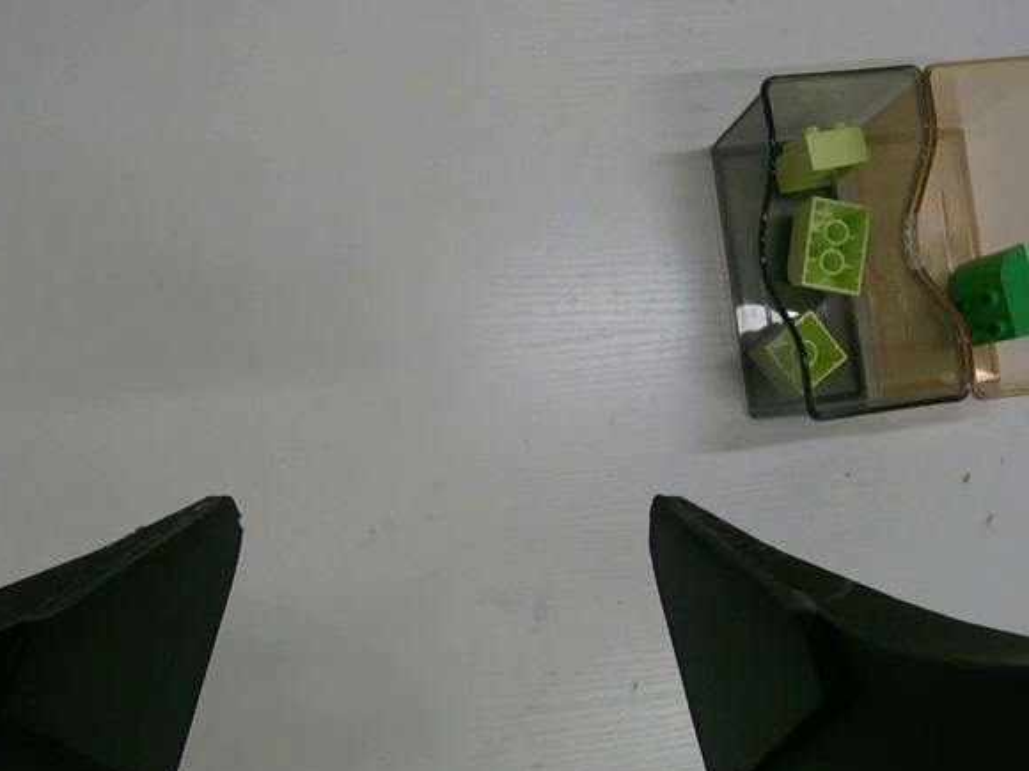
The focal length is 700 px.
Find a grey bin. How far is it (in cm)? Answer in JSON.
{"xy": [746, 213], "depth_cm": 37.7}
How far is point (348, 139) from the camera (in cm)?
35.9
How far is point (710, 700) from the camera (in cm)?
11.6
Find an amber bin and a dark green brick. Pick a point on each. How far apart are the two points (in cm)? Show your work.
Amber bin: pixel (958, 124), depth ≈ 38.6 cm
Dark green brick: pixel (994, 293), depth ≈ 35.6 cm
Difference in the image plane ≈ 10.1 cm
Depth difference = 38.6 − 35.6 = 3.0 cm
Distance = √(difference in the image plane² + depth difference²) = √(10.1² + 3.0²) = 10.5 cm
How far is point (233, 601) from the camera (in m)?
0.346
